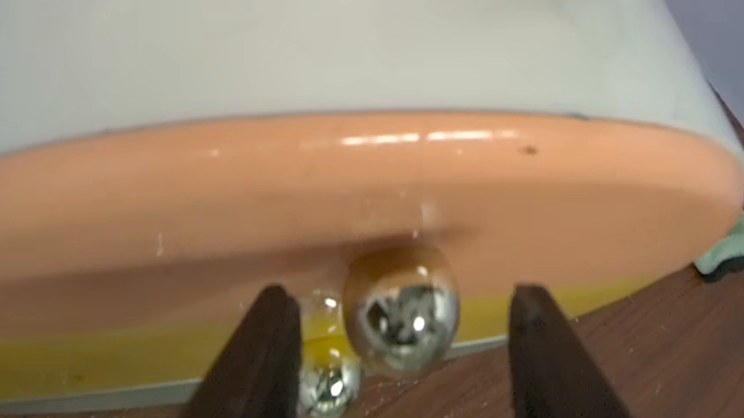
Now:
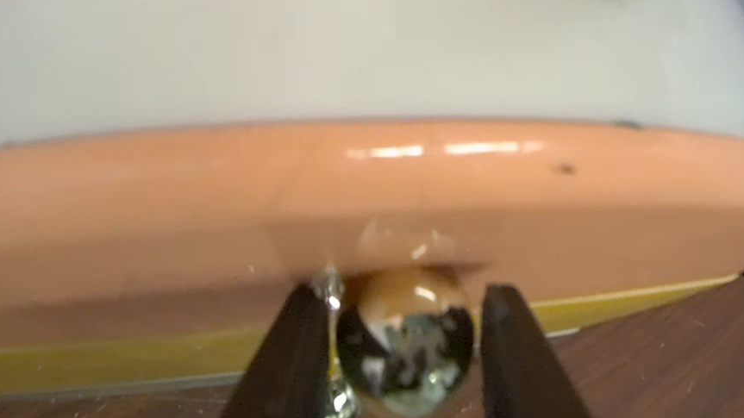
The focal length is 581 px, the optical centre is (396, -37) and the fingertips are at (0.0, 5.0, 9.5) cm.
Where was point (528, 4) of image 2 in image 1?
[495, 18]
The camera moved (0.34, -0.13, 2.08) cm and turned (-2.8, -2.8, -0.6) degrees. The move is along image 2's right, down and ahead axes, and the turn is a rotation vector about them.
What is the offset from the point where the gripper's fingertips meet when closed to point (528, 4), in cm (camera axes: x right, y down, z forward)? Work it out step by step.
In image 1: (495, 18)
Lens distortion: small, but non-square pixels can throw off triangulation
Depth ~ 8.4 cm
Right of the camera = (x - centre x) * depth / focal length = (528 - 396) * 8.4 / 581 = 1.9 cm
Down from the camera = (y - centre y) * depth / focal length = (4 - (-37)) * 8.4 / 581 = 0.6 cm
From the fingertips = (right, down, depth) - fingertips = (1.9, 0.6, 8.4) - (0.0, 5.0, 9.5) = (1.9, -4.4, -1.1) cm
Between the fingers? no
